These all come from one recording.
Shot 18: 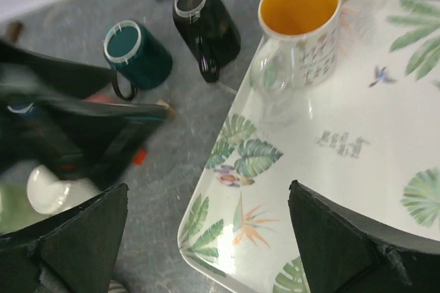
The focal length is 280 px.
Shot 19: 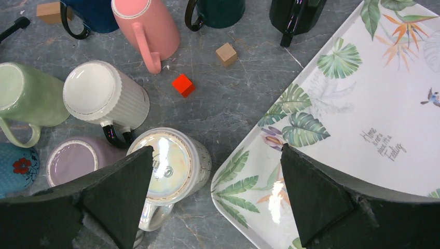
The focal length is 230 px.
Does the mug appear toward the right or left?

left

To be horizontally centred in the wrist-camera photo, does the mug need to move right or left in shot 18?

right

